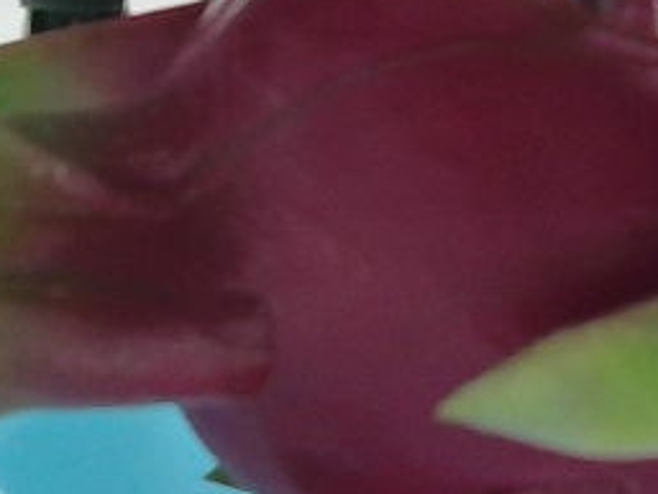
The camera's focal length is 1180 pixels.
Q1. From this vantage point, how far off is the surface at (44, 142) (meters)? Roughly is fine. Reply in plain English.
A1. Looks like 0.11 meters.

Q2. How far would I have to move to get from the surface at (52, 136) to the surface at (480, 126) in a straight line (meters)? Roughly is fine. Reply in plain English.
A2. Somewhere around 0.04 meters.

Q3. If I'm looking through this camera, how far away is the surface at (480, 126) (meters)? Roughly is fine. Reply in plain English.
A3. Roughly 0.11 meters.

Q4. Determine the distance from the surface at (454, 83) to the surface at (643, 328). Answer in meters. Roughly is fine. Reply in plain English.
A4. 0.03 meters

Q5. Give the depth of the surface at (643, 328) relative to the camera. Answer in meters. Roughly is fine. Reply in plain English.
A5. Maybe 0.11 meters.

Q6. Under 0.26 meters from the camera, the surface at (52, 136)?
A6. yes

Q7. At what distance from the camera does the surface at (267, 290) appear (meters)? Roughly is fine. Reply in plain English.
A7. 0.12 meters from the camera.

